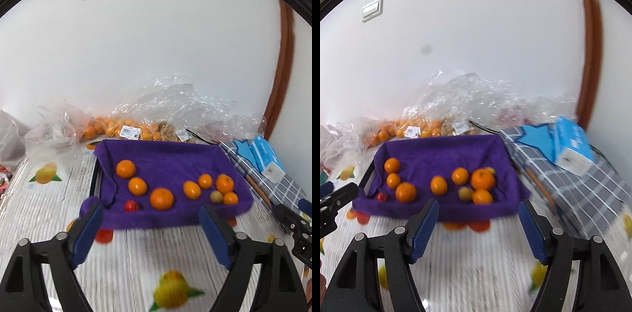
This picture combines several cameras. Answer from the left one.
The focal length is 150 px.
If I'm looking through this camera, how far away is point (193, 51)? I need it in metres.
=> 0.401 m, roughly.
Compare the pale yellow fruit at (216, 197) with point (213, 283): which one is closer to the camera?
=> The nearer one is point (213, 283).
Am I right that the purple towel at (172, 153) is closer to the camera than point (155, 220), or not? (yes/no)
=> No.
